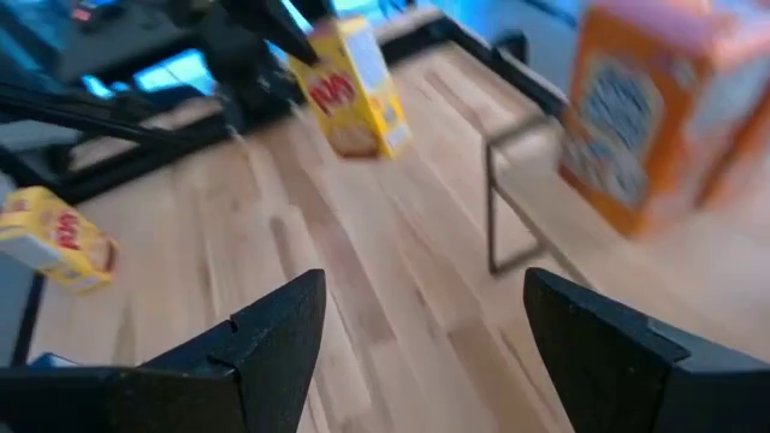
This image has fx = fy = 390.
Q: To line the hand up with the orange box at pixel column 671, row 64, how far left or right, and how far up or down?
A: 106mm right / 59mm up
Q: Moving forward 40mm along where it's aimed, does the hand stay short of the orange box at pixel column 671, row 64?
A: Yes
